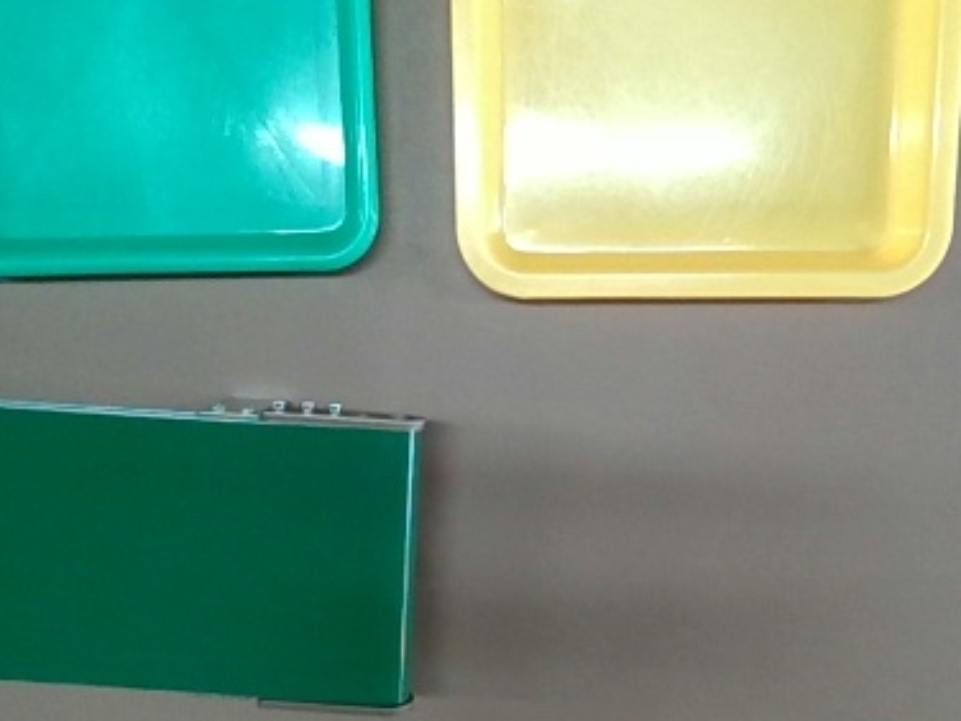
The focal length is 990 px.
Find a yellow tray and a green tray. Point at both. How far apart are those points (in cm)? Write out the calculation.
Yellow tray: pixel (714, 31), depth ≈ 52.9 cm
Green tray: pixel (129, 21), depth ≈ 53.2 cm
Difference across the image ≈ 31.6 cm
Depth difference = 53.2 − 52.9 = 0.3 cm
Distance = √(difference across the image² + depth difference²) = √(31.6² + 0.3²) = 31.6 cm
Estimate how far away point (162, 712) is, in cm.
60.3
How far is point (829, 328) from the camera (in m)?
0.556
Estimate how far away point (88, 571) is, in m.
0.517
